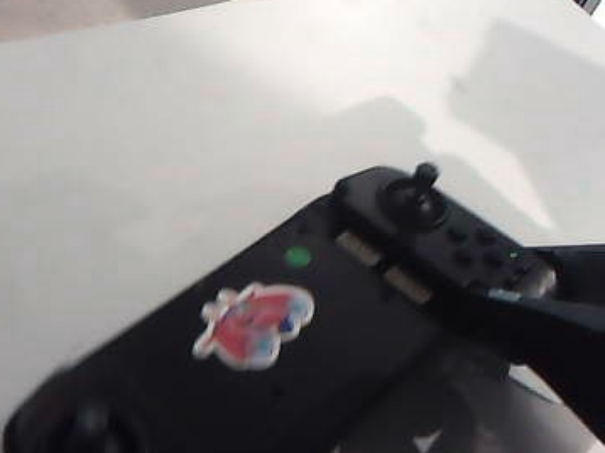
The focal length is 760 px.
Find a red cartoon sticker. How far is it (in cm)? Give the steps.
Pixel: (250, 320)
Edges: (201, 313), (296, 334)
Size in pixels = √((296 − 201)² + (334 − 313)²) = 97 px
Physical size ≈ 3.7 cm
Depth = focal length × physical size / size in pixels = 760 × 3.7 / 97 = 29.0 cm
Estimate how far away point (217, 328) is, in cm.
28.0
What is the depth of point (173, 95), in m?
0.40
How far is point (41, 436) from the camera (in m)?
0.23
